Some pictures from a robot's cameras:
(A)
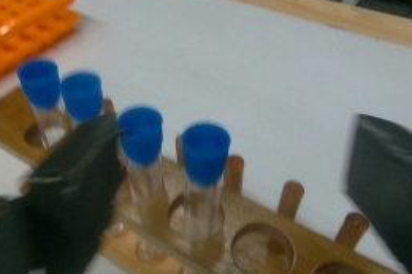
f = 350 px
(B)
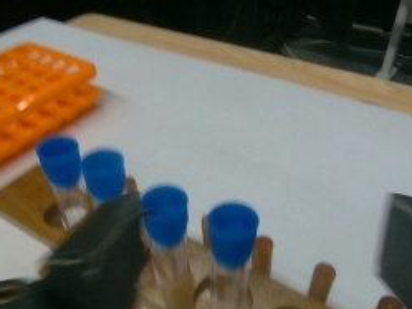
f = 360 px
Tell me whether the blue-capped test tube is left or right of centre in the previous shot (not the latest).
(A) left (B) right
A
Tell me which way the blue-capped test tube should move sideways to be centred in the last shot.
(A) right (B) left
A
